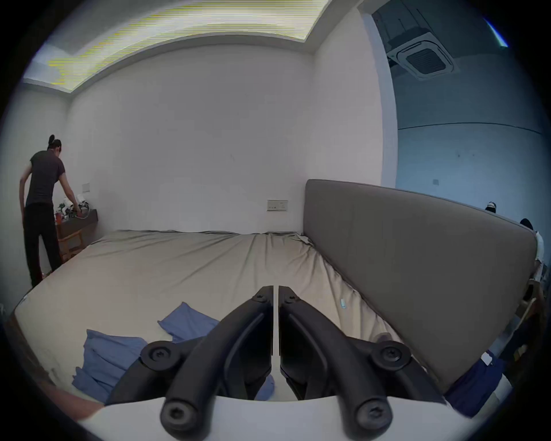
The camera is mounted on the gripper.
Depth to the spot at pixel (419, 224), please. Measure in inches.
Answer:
14.7 in.
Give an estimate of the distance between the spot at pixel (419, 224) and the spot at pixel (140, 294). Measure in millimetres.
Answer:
1127 mm.
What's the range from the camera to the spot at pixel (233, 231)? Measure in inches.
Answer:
56.1 in.
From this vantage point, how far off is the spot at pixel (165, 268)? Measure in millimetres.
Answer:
775 mm.
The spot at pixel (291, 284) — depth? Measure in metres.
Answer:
0.764 m.
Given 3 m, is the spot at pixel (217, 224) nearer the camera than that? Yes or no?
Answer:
Yes.
